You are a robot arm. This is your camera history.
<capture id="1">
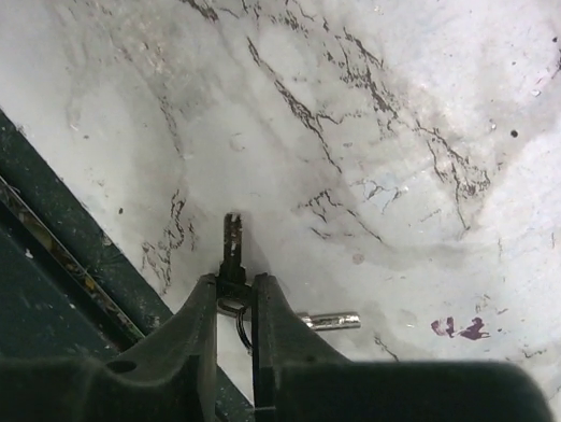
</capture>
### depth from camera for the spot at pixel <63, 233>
Depth: 0.147 m.

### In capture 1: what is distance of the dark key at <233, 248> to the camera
Close to 0.144 m.

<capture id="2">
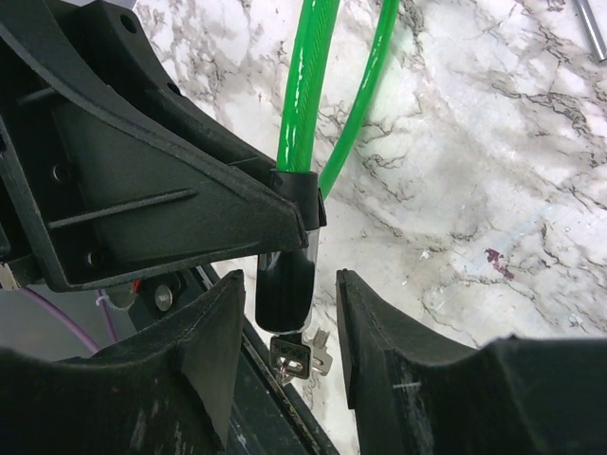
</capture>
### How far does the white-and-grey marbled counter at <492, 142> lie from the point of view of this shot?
Close to 0.257 m.

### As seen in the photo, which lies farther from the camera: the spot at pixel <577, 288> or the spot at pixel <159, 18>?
The spot at pixel <159, 18> sits farther back.

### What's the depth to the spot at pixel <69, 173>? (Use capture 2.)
Somewhere near 0.123 m.

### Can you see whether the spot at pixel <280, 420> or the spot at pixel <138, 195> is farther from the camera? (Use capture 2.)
I'd go with the spot at pixel <280, 420>.

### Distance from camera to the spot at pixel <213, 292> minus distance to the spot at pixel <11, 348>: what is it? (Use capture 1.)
Around -0.041 m, I think.

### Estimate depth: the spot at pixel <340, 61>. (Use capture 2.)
Around 0.320 m.

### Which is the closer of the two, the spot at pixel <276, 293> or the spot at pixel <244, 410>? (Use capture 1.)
Closer: the spot at pixel <276, 293>

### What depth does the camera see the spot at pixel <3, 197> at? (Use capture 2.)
The camera is 0.118 m from the spot at pixel <3, 197>.

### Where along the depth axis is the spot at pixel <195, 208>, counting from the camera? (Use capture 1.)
It's about 0.140 m away.

